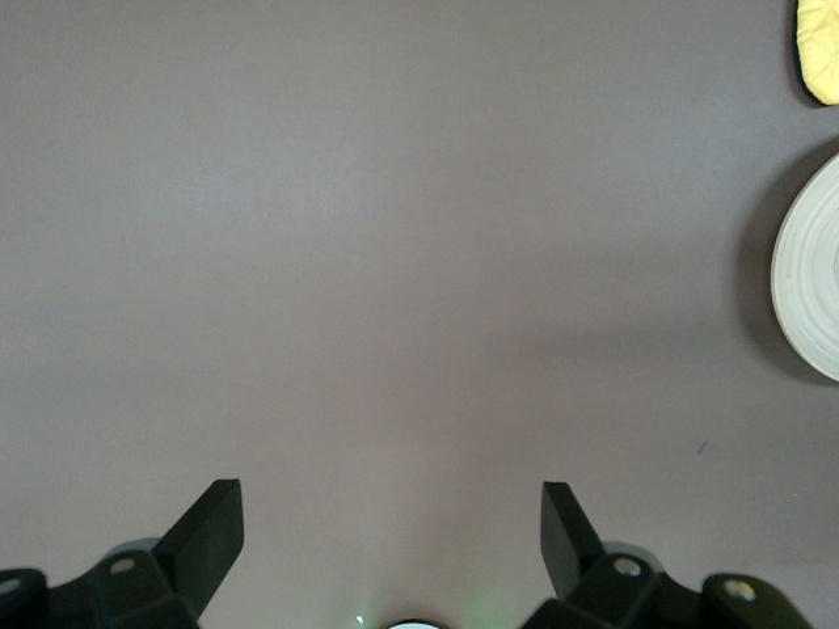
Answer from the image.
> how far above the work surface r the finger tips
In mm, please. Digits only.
462
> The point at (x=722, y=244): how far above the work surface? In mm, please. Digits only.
0
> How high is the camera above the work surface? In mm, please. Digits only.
610
